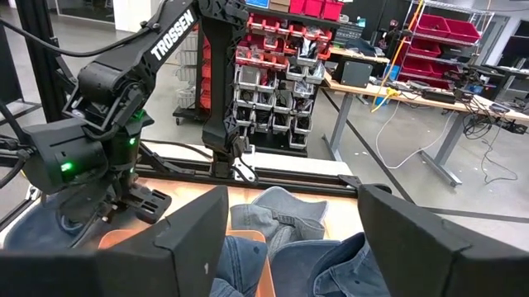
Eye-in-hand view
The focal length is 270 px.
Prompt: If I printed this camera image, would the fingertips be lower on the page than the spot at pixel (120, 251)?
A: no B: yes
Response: A

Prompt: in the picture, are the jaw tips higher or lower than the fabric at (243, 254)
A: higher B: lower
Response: A

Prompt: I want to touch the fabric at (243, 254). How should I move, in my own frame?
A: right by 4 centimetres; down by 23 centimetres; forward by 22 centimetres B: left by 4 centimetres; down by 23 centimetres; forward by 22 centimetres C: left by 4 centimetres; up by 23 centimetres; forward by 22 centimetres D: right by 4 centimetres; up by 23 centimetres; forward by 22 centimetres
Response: B

